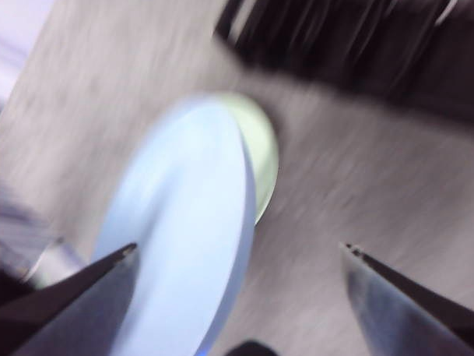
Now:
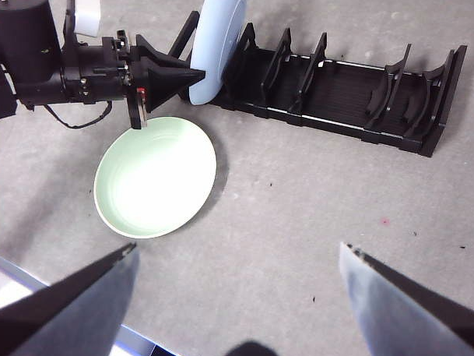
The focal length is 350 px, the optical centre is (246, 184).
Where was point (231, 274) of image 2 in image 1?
[289, 313]
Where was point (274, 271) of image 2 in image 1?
[344, 322]
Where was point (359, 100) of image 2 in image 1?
out of view
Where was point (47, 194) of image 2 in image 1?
[107, 181]
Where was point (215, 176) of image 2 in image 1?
[278, 179]
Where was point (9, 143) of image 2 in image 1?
[74, 121]
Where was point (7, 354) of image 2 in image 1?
on the gripper
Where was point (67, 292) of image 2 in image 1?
on the gripper
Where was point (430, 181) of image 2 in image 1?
out of view
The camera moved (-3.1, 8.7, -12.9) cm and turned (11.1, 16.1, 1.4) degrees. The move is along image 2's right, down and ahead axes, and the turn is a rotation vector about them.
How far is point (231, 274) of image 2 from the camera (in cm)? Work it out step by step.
In image 1: (289, 313)
Lens distortion: small
Corrected for the turn = (289, 313) rotated by (-11.1, -16.1, -1.4) degrees = (193, 398)
Disparity in y = 398 - 274 = 124 px
Pixels from centre = 398 - 184 = 214 px
Depth = (focal length × move down - pixels from centre × move ahead) / disparity = (350 × 8.7 - 214 × (-12.9)) / 124 = (3045 - (-2760.6)) / 124 = 5805.6 / 124 = 46.8 cm
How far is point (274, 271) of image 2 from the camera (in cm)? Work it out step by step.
In image 1: (344, 322)
Lens distortion: small
Corrected for the turn = (344, 322) rotated by (-11.1, -16.1, -1.4) degrees = (252, 399)
Disparity in y = 399 - 271 = 128 px
Pixels from centre = 399 - 184 = 215 px
Depth = (focal length × move down - pixels from centre × move ahead) / disparity = (350 × 8.7 - 215 × (-12.9)) / 128 = (3045 - (-2773.5)) / 128 = 5818.5 / 128 = 45.5 cm
